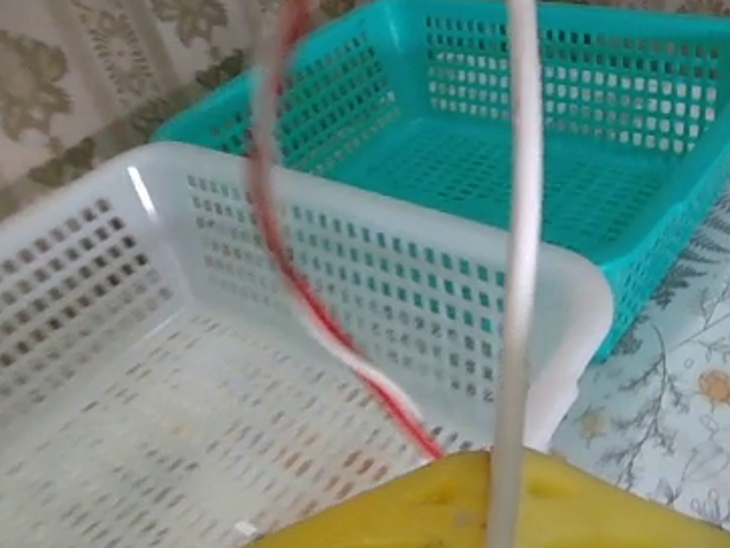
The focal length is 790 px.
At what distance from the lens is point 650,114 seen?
52.9 centimetres

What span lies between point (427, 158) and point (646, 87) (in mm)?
182

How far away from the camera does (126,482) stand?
444 mm

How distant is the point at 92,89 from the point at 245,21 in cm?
13.9

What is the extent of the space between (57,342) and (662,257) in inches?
13.90

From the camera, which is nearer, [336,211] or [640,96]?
[336,211]

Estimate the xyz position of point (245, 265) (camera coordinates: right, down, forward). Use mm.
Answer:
(-71, -6, 496)

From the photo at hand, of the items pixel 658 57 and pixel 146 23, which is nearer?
pixel 658 57

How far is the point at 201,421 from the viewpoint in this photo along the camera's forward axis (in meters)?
0.462

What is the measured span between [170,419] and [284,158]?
0.721 ft

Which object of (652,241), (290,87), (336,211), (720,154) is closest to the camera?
(652,241)

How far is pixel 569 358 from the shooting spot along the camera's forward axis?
0.929 ft

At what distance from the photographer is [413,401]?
0.422 m

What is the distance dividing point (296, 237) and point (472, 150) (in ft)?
0.730

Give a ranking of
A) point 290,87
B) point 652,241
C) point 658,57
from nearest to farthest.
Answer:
point 652,241 < point 658,57 < point 290,87

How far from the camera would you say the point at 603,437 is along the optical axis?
1.259 feet

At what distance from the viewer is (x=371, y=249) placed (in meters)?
0.405

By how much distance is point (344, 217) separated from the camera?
40.8 cm

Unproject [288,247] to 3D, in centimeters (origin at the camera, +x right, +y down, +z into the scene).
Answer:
(-4.2, -1.5, 45.2)

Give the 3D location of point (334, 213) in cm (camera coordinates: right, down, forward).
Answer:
(-1.5, -3.2, 41.2)

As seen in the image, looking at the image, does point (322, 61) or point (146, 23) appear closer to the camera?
point (146, 23)

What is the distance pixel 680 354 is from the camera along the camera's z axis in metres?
0.408

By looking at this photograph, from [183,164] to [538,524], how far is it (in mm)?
448
